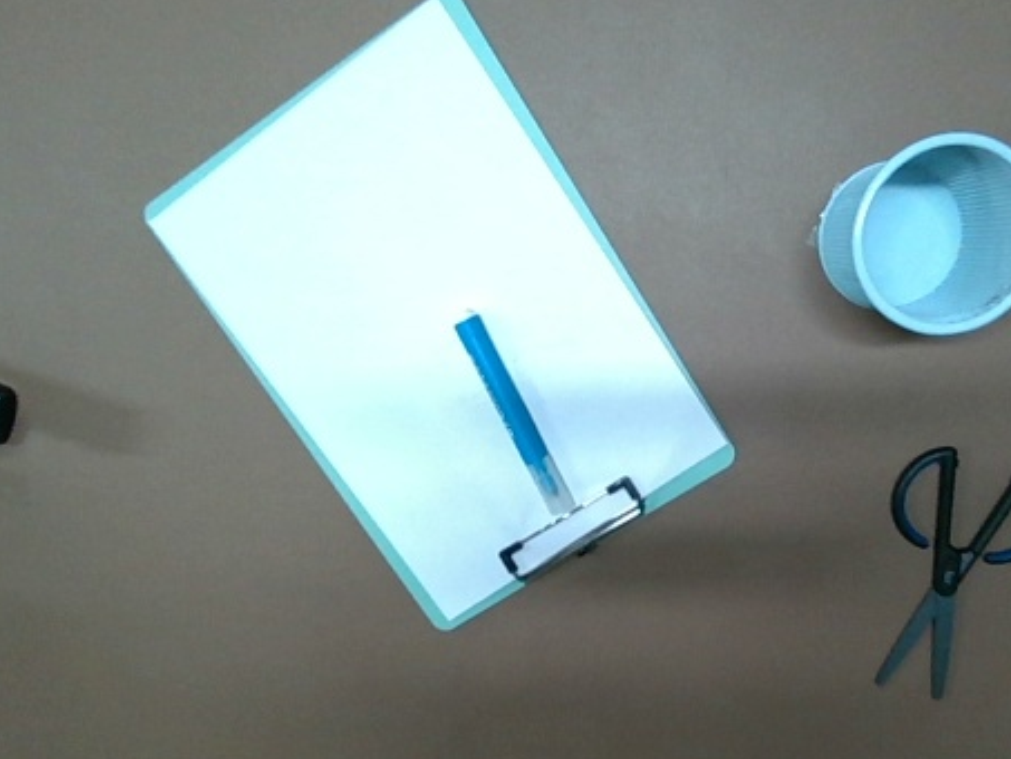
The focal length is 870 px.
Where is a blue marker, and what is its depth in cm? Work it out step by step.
Location: (472, 329)
Opposite edges: (466, 321), (566, 515)
Apparent size = sqrt((566 - 466)**2 + (515 - 321)**2) = 218 px
Actual size ~ 13.0 cm
Depth = focal length * actual size / apparent size = 870 * 13.0 / 218 = 51.9 cm
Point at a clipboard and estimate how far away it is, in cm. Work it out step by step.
Location: (402, 199)
Opposite edges: (294, 97), (600, 534)
Apparent size = sqrt((600 - 294)**2 + (534 - 97)**2) = 533 px
Actual size ~ 30.4 cm
Depth = focal length * actual size / apparent size = 870 * 30.4 / 533 = 49.6 cm
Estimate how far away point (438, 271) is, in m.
0.500
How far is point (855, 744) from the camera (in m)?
0.567
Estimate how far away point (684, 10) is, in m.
0.464
